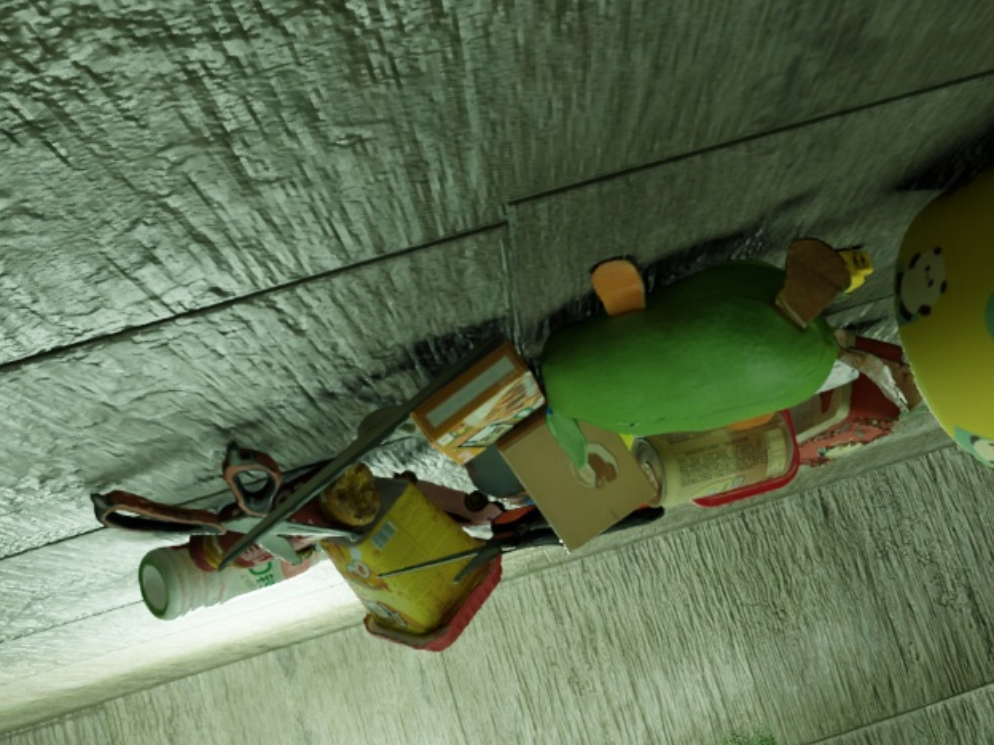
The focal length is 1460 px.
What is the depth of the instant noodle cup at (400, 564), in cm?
123.1
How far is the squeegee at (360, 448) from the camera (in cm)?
104.0
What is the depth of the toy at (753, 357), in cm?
90.5
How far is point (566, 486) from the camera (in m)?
1.020
